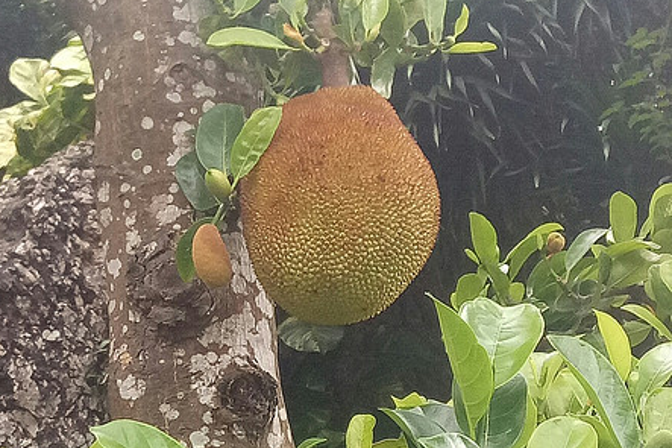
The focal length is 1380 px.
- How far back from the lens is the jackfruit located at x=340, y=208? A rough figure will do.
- 1.8 m.
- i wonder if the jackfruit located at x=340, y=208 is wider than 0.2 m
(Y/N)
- Y.
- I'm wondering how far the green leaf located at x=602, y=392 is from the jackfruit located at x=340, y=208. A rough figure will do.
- 0.5 m.
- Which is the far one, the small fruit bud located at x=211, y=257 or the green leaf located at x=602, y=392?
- The small fruit bud.
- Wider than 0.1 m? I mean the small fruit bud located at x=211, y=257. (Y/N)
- N.
